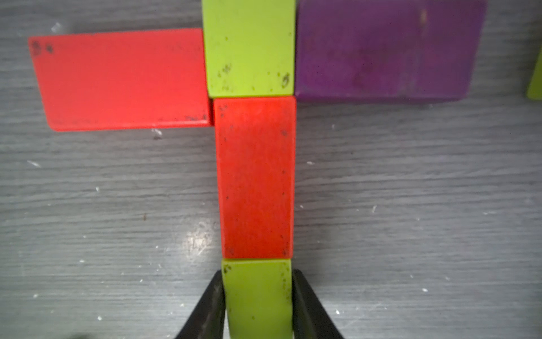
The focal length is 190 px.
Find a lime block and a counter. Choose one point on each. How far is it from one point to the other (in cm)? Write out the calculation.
Lime block: pixel (256, 281), depth: about 7.5 cm
Counter: pixel (117, 204), depth: about 9.0 cm
Offset in the image plane: about 7.1 cm
Depth offset = 9.0 - 7.5 = 1.5 cm
Total distance = sqrt(offset in the image plane^2 + depth offset^2) = sqrt(7.1^2 + 1.5^2) = 7.3 cm
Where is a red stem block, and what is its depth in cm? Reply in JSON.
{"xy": [254, 176], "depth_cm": 6.7}
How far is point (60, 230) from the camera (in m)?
0.09
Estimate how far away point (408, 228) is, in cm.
8.6
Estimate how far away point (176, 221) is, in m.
0.09
